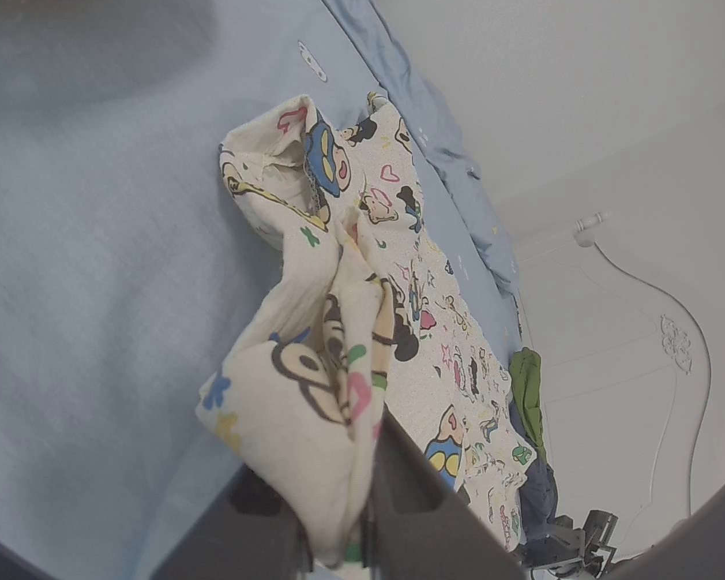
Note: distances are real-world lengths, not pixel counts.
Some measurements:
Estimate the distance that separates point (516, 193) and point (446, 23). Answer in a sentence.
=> I'd say 110.0 centimetres.
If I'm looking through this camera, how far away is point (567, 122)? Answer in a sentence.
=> I'd estimate 135.1 centimetres.
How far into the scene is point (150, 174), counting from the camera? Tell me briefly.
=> 9.0 centimetres, roughly.
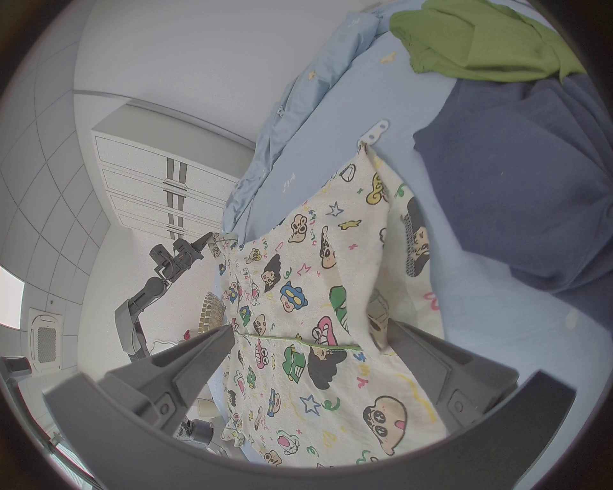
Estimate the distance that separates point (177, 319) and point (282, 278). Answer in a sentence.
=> I'd say 343.4 centimetres.
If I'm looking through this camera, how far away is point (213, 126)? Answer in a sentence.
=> I'd estimate 123.1 centimetres.
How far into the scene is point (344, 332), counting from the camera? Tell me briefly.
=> 12.8 centimetres, roughly.
